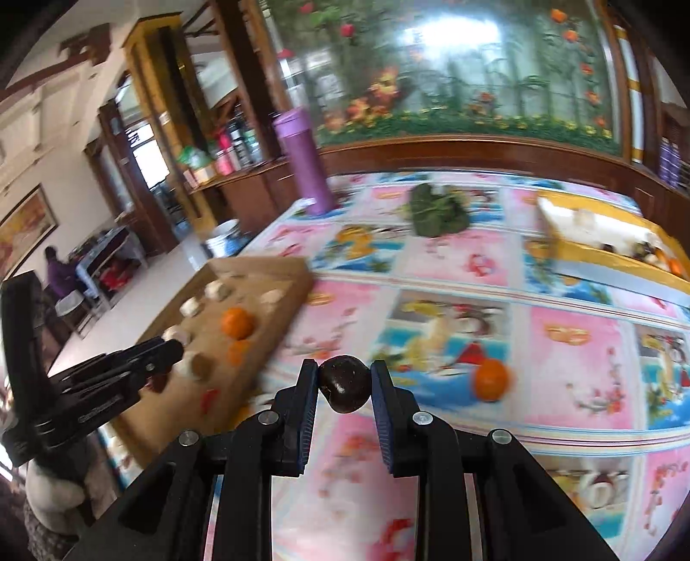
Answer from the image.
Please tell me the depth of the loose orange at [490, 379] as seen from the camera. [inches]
6.5 inches
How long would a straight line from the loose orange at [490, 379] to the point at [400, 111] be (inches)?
52.0 inches
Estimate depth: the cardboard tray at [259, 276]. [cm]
37.9 centimeters
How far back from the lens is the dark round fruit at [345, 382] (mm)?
109 millimeters
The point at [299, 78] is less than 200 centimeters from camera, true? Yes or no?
yes
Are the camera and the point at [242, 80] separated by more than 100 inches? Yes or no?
no
